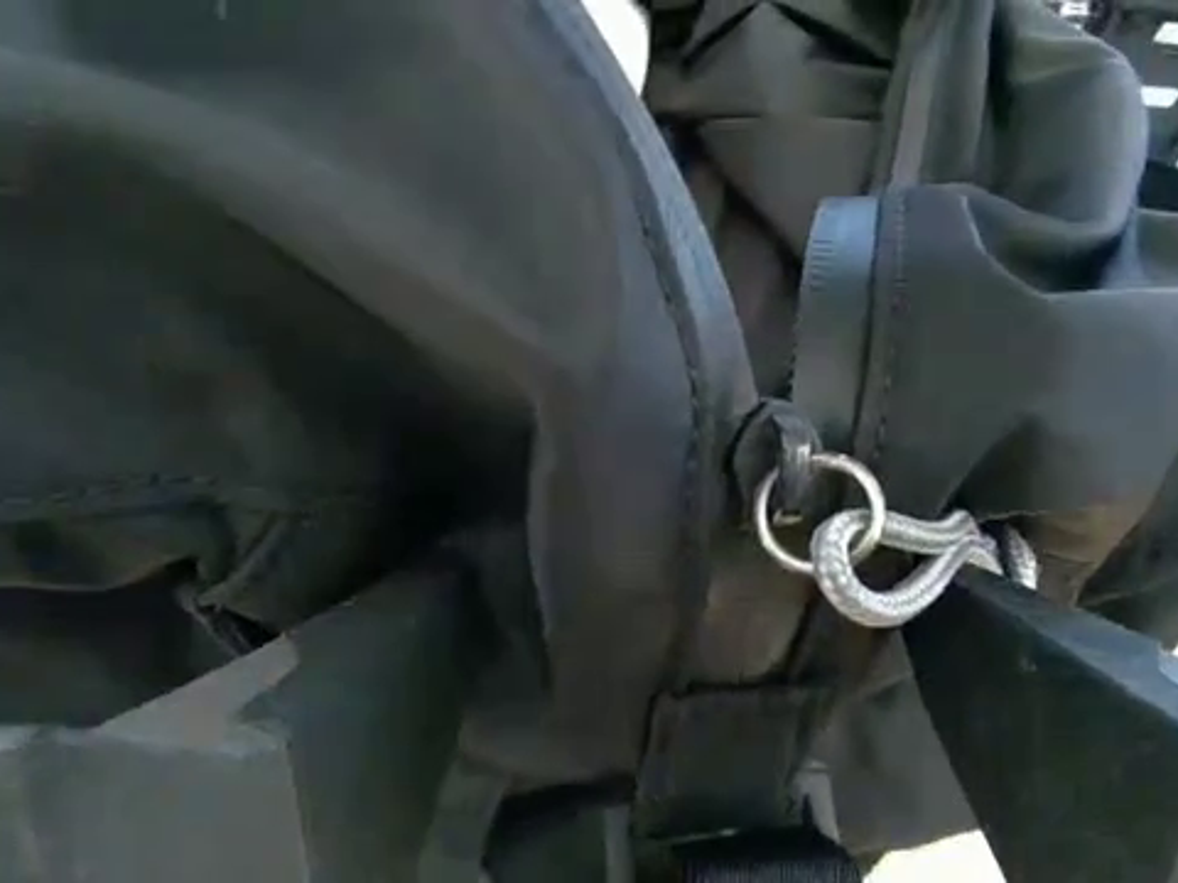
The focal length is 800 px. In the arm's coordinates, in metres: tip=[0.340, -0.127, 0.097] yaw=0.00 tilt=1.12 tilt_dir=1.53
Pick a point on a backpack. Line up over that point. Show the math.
Backpack: pixel (357, 334)
Where the gripper would land: (697, 589)
Gap right in the image ≈ -0.043 m
Gap up in the image ≈ 0.009 m
Image right, in the arm's axes = (cos(yaw), sin(yaw)) = (cos(0.00), sin(0.00)) = (1.000, 0.000)
Image up, in the arm's axes = (-sin(yaw), cos(yaw)) = (0.000, 1.000)
Move = gap right × image right + gap up × image up = -0.043 × (1.000, 0.000) + 0.009 × (0.000, 1.000) = (-0.043, 0.009) m
Goal = tip + move = (0.340, -0.127) + (-0.043, 0.009) = (0.297, -0.118) m
Distance to move = √((-0.043)² + 0.009²) = 0.044 m
Lined up to begin with (within 0.02 m)? 0.044 ≥ 0.02, so no
